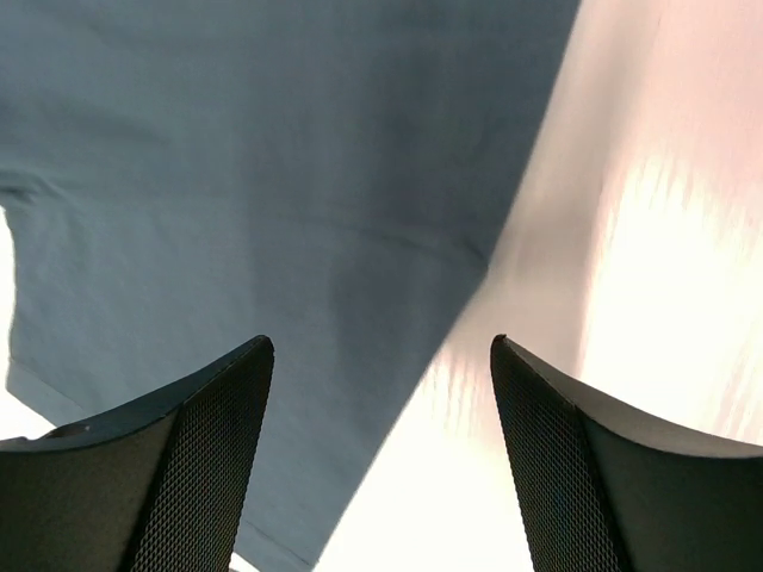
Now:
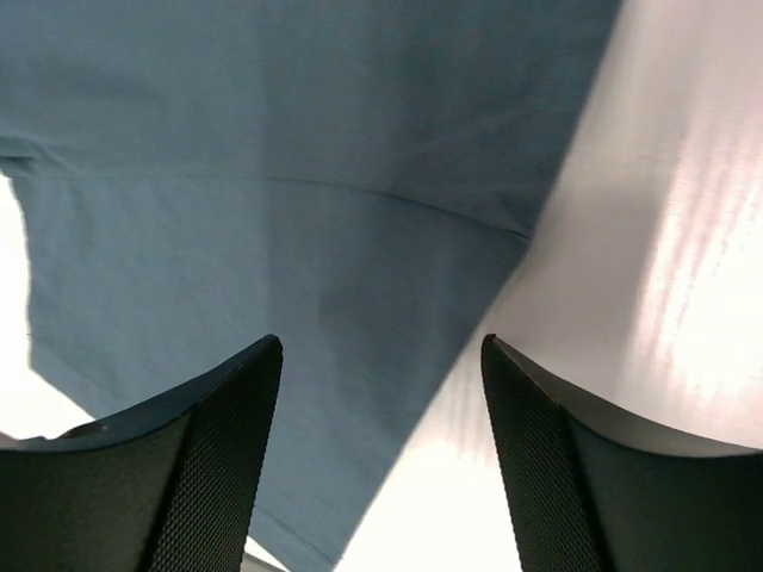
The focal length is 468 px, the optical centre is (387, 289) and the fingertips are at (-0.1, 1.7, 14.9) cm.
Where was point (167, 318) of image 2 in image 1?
[155, 339]
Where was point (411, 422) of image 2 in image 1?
[386, 429]
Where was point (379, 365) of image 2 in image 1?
[358, 377]
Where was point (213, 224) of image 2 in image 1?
[207, 252]
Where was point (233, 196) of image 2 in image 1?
[227, 226]
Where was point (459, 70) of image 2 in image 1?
[430, 131]
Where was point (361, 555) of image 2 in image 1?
[343, 556]
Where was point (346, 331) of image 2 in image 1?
[329, 348]
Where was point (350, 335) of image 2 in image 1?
[333, 351]
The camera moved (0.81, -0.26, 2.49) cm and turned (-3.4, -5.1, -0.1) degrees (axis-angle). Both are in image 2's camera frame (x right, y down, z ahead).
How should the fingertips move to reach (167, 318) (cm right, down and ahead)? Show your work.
Match in image 1: (155, 339)
Lens distortion: small
Corrected for the turn = (155, 339) rotated by (3.4, 5.1, 0.1) degrees = (206, 309)
Shift in x = 206 − 167 = 39 px
Pixels from centre = 206 − 387 = -181 px
Depth = (focal length × move right − pixels from centre × move ahead) ÷ shift = (468 × 0.81 − (-181) × 2.49) ÷ 39 = (379.08 − (-450.69)) ÷ 39 = 829.77 ÷ 39 = 21.3 cm
Right of the camera = (x − centre x) × depth ÷ focal length = (167 − 387) × 21.3 ÷ 468 = -10.0 cm
Down from the camera = (y − centre y) × depth ÷ focal length = (318 − 289) × 21.3 ÷ 468 = 1.3 cm
Offset = (right, down, depth) − fingertips = (-10.0, 1.3, 21.3) − (-0.1, 1.7, 14.9) = (-9.9, -0.4, 6.4) cm
Is that point where the fingertips would close? no
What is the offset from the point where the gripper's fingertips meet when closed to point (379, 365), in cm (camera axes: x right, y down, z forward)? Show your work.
Match in image 1: (358, 377)
Lens distortion: small
Corrected for the turn = (358, 377) rotated by (3.4, 5.1, 0.1) degrees = (400, 348)
Shift in x = 400 − 379 = 21 px
Pixels from centre = 400 − 387 = 13 px
Depth = (focal length × move right − pixels from centre × move ahead) ÷ shift = (468 × 0.81 − 13 × 2.49) ÷ 21 = (379.08 − 32.37) ÷ 21 = 346.71 ÷ 21 = 16.5 cm
Right of the camera = (x − centre x) × depth ÷ focal length = (379 − 387) × 16.5 ÷ 468 = -0.3 cm
Down from the camera = (y − centre y) × depth ÷ focal length = (365 − 289) × 16.5 ÷ 468 = 2.7 cm
Offset = (right, down, depth) − fingertips = (-0.3, 2.7, 16.5) − (-0.1, 1.7, 14.9) = (-0.2, 1.0, 1.6) cm
Is that point where the fingertips would close? no
